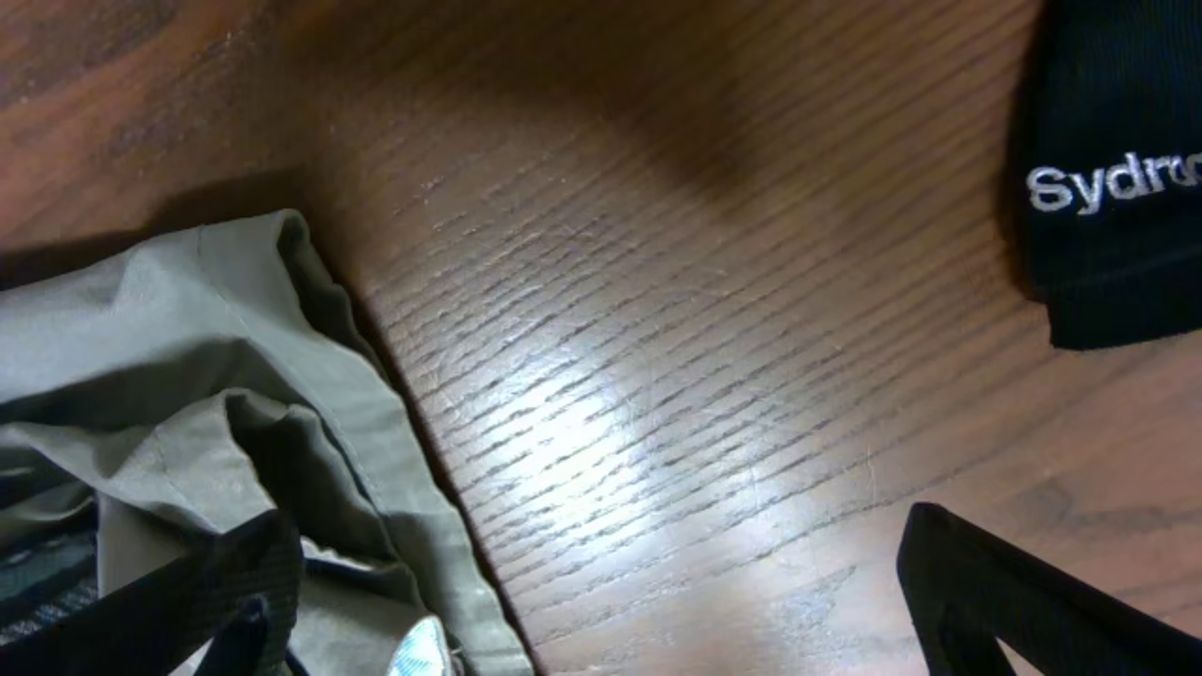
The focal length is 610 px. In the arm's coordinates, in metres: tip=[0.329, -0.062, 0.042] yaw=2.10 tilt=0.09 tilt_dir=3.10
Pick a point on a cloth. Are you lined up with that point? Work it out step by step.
Cloth: pixel (1112, 134)
Going straight down, the gripper lands at: (584, 405)
Offset right in the picture ~ 0.101 m
Offset up in the picture ~ 0.062 m
Picture right, in the arm's axes = (cos(yaw), sin(yaw)) = (cos(2.10), sin(2.10)) = (-0.505, 0.863)
Picture up, in the arm's axes = (-sin(yaw), cos(yaw)) = (-0.863, -0.505)
Move = offset right * picture right + offset up * picture up = 0.101 * (-0.505, 0.863) + 0.062 * (-0.863, -0.505) = (-0.105, 0.056) m
Goal = tip + move = (0.329, -0.062) + (-0.105, 0.056) = (0.224, -0.006) m
Length of the move = sqrt((-0.105)**2 + 0.056**2) = 0.119 m
Lined up (within 0.02 m)? 0.119 >= 0.02, so no
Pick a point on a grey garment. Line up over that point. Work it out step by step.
Grey garment: pixel (194, 387)
Going straight down, the gripper lands at: (584, 405)
Offset right in the picture ~ -0.090 m
Offset up in the picture ~ 0.006 m
Picture right, in the arm's axes = (cos(yaw), sin(yaw)) = (cos(2.10), sin(2.10)) = (-0.505, 0.863)
Picture up, in the arm's axes = (-sin(yaw), cos(yaw)) = (-0.863, -0.505)
Move = offset right * picture right + offset up * picture up = -0.090 * (-0.505, 0.863) + 0.006 * (-0.863, -0.505) = (0.040, -0.081) m
Goal = tip + move = (0.329, -0.062) + (0.040, -0.081) = (0.369, -0.143) m
Length of the move = sqrt(0.040**2 + (-0.081)**2) = 0.090 m
Lined up before the move (within 0.02 m)? 0.090 >= 0.02, so no
